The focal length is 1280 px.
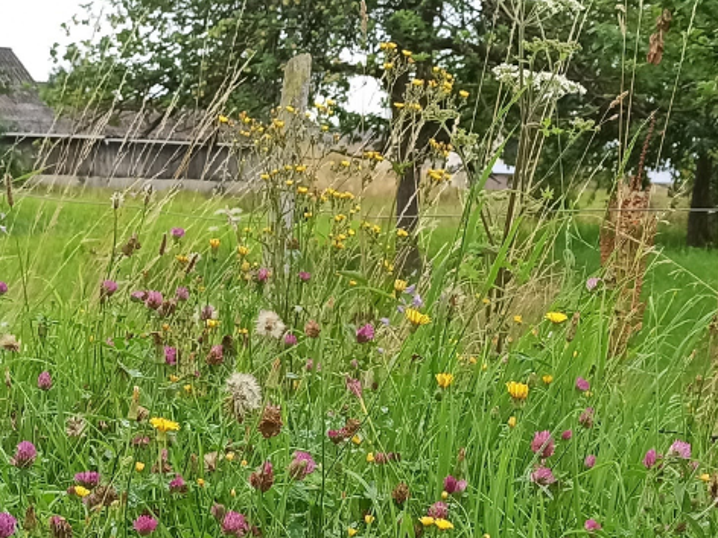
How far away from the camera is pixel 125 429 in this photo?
1.76 metres

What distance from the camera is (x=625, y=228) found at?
310 centimetres

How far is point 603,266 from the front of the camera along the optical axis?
307 cm

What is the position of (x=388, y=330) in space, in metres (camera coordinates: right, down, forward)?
(0.06, 0.11, 2.37)

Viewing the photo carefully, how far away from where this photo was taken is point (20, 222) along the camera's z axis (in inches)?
192

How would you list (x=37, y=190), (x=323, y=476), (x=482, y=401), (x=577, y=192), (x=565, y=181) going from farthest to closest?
(x=37, y=190) → (x=565, y=181) → (x=577, y=192) → (x=482, y=401) → (x=323, y=476)

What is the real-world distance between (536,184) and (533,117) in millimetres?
358

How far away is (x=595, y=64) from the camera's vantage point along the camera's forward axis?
12.6 meters

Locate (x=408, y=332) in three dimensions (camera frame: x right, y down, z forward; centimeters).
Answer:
(10, 12, 241)

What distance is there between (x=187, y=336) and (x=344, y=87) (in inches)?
64.6

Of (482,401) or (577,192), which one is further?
(577,192)

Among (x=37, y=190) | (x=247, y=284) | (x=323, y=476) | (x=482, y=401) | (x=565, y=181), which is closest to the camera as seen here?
(x=323, y=476)

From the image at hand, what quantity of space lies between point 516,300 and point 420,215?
0.30m

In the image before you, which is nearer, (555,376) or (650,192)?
(555,376)

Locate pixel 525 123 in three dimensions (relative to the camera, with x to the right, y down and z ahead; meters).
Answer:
(0.34, -0.29, 2.58)

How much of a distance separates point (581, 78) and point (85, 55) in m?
9.36

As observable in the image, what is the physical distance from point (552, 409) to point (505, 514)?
50cm

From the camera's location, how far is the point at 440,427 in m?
1.92

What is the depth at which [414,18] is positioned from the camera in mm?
12558

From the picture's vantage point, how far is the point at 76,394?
7.45 ft

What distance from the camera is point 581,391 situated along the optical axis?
2.16 metres

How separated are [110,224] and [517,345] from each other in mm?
2356

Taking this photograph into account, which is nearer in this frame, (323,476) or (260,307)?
(323,476)
